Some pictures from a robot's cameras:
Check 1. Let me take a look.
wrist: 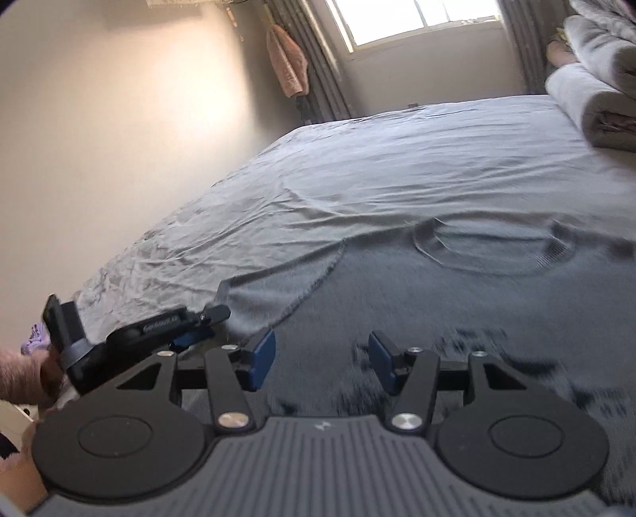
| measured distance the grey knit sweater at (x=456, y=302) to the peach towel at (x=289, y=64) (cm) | 236.7 |
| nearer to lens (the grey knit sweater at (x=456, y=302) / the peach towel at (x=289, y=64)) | grey knit sweater |
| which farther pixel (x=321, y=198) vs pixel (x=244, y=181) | pixel (x=244, y=181) |
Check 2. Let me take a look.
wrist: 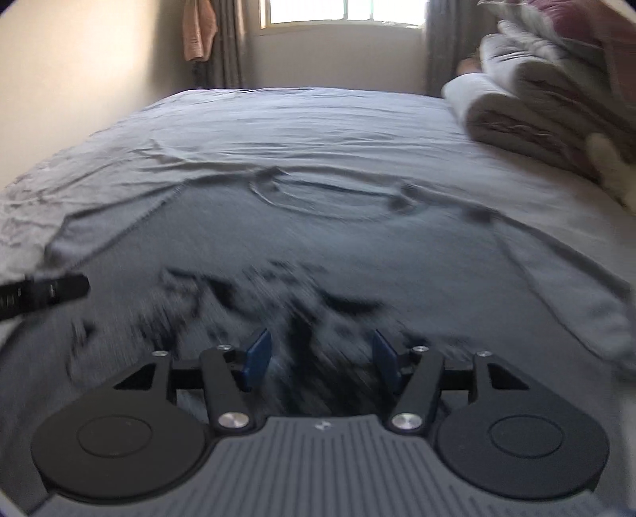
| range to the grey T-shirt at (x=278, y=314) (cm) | 17.3 |
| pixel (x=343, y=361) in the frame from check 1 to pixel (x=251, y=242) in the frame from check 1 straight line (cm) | 33.5 |
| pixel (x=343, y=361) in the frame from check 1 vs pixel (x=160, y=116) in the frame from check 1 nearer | pixel (x=343, y=361) in the frame from check 1 |
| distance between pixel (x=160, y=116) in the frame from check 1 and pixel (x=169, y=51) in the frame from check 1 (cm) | 53.1 |
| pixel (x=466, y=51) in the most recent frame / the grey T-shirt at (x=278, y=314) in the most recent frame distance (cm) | 227.2 |
